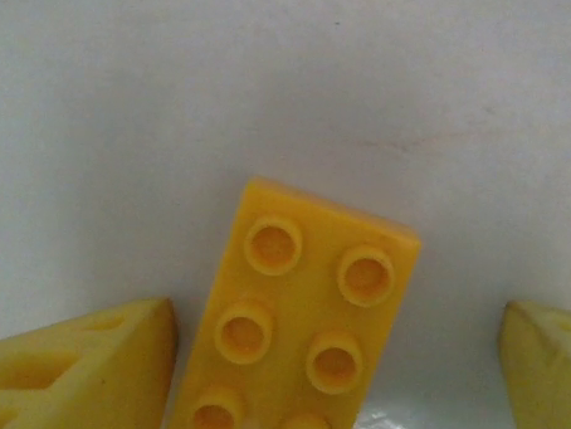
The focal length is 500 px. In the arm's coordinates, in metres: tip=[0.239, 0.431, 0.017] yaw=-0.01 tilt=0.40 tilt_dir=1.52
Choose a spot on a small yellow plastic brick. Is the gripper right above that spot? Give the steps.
Small yellow plastic brick: pixel (298, 337)
Going straight down, the gripper lands at: (340, 325)
Offset right in the picture ≈ -0.008 m
Offset up in the picture ≈ 0.002 m
Picture right, in the arm's axes = (cos(yaw), sin(yaw)) = (cos(-0.01), sin(-0.01)) = (1.000, -0.010)
Picture up, in the arm's axes = (-sin(yaw), cos(yaw)) = (0.010, 1.000)
Move = offset right * picture right + offset up * picture up = -0.008 * (1.000, -0.010) + 0.002 * (0.010, 1.000) = (-0.008, 0.002) m
Goal = tip + move = (0.239, 0.431) + (-0.008, 0.002) = (0.231, 0.433) m
Distance to move = sqrt((-0.008)^2 + 0.002^2) = 0.008 m
Lined up (within 0.02 m)? 0.008 < 0.02, so yes
